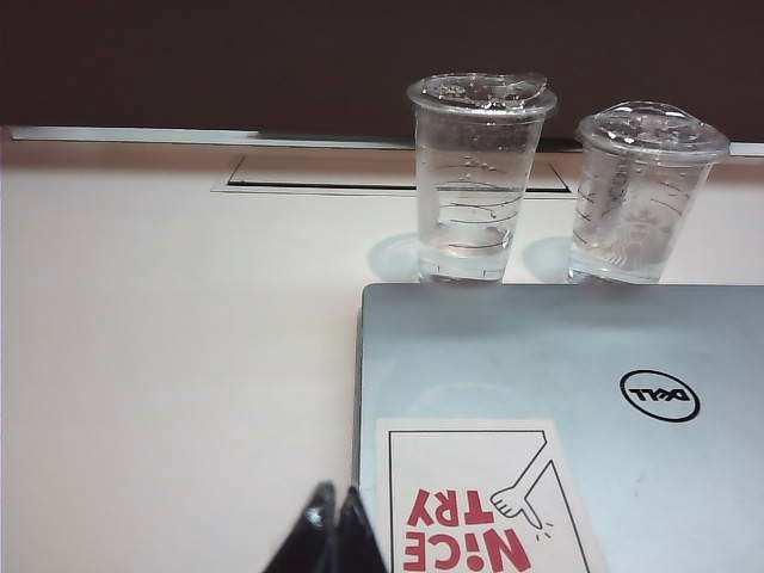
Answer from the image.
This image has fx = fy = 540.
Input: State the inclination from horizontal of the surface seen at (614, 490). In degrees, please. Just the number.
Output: 1
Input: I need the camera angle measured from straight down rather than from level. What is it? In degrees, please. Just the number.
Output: 58
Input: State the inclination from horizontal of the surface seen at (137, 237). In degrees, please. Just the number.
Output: 0
